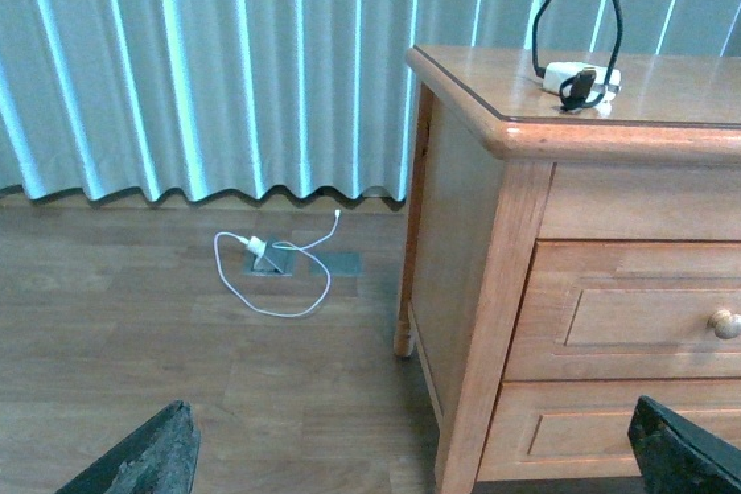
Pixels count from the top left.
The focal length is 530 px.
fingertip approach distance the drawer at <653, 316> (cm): 32.7
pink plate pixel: Pink plate not found.
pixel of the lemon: Not in this picture.
